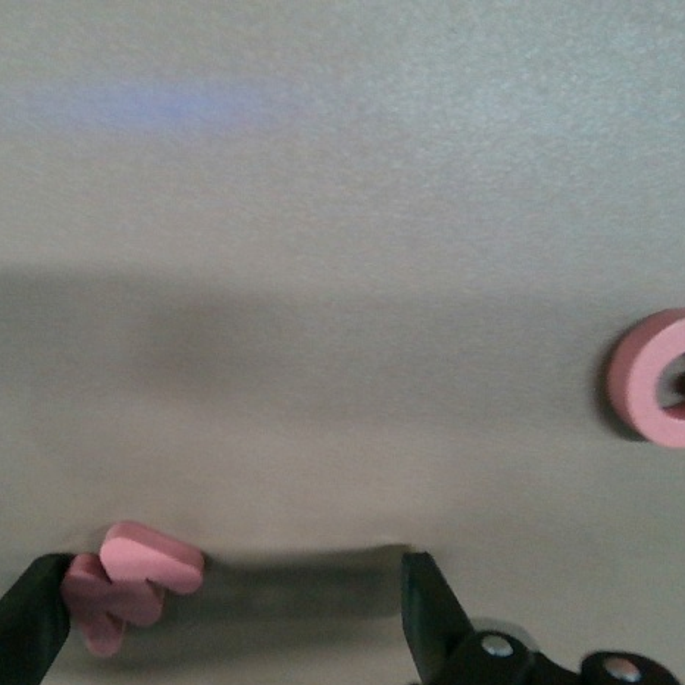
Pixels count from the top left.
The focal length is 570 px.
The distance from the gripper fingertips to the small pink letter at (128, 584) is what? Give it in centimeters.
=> 4 centimeters
